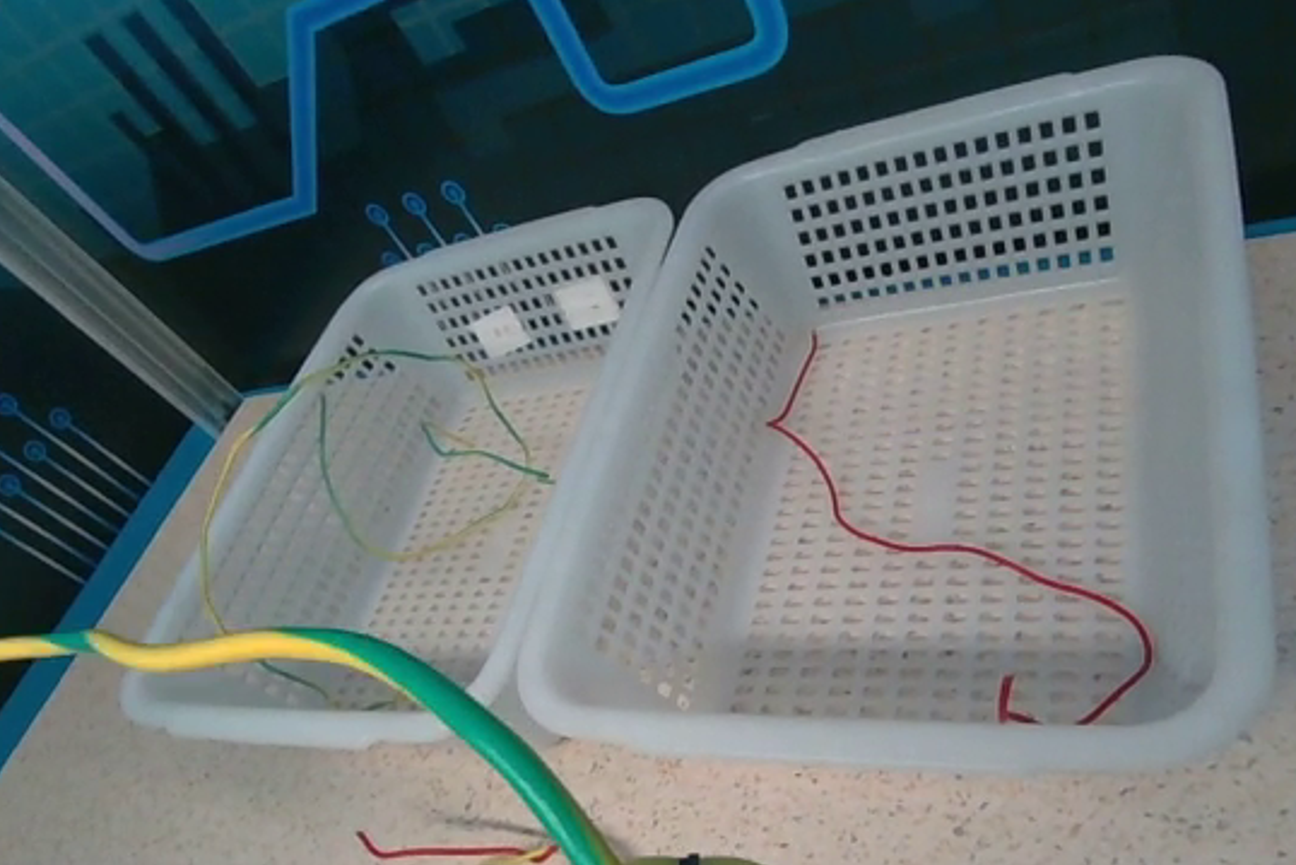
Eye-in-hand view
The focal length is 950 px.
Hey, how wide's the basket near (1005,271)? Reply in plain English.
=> Just about 0.262 metres.
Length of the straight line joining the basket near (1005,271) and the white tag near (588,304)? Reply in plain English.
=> Around 0.257 metres.
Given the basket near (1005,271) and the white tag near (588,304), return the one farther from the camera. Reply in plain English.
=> The more distant is the white tag.
